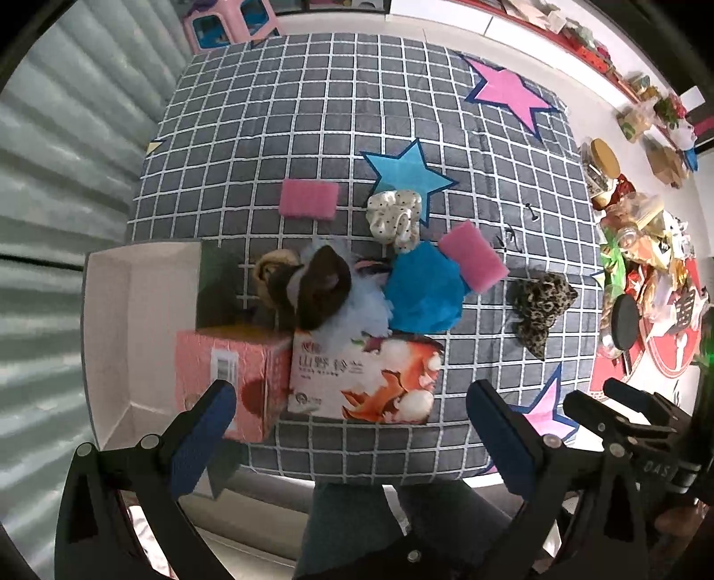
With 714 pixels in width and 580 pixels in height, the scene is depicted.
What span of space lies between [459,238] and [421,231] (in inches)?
3.33

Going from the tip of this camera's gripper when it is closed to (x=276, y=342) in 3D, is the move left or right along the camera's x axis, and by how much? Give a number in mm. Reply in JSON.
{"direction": "left", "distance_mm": 59}

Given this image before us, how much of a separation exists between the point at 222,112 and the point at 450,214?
382mm

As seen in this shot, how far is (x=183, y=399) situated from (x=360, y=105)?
16.61 inches

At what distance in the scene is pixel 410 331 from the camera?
253 mm

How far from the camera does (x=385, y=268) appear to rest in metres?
0.27

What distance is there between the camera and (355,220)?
1.059ft

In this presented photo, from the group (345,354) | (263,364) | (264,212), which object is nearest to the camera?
(263,364)

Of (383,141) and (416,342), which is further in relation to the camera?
(383,141)

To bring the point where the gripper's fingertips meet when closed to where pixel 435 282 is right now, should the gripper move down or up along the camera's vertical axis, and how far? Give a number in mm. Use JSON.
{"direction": "up", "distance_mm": 52}

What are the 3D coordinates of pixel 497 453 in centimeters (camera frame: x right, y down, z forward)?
(5.3, 5.4, 7.7)

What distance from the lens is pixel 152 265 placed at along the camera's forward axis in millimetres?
308

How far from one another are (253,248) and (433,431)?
1.065ft

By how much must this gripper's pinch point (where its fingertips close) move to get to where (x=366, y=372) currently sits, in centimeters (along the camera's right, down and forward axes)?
(1.5, 3.1, 12.4)

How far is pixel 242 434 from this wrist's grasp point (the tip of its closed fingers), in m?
0.11

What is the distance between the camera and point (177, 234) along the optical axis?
1.036 feet

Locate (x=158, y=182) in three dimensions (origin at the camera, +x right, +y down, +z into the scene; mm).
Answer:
(-299, -188, 314)

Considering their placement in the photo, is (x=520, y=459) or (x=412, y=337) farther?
(x=412, y=337)

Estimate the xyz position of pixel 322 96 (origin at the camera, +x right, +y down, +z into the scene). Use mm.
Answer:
(-43, -314, 325)

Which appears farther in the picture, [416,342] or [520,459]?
[416,342]

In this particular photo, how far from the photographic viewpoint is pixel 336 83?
1.059 feet

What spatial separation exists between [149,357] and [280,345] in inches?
9.88

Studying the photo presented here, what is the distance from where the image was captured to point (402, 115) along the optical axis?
32.2 cm

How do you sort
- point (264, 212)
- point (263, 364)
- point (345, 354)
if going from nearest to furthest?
point (263, 364) < point (345, 354) < point (264, 212)

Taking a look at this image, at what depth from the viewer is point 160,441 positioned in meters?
0.06

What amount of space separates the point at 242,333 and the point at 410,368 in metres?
0.16

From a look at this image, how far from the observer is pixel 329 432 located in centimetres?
30.8
